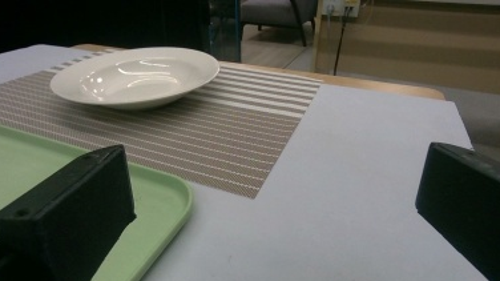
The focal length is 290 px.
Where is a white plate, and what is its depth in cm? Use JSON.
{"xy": [134, 79], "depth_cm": 43.5}
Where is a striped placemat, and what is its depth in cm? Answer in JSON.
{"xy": [212, 139], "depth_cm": 31.4}
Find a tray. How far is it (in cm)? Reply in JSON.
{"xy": [16, 156], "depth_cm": 28.0}
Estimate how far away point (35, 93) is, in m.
0.410
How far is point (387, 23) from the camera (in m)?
1.327
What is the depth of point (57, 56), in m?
0.555
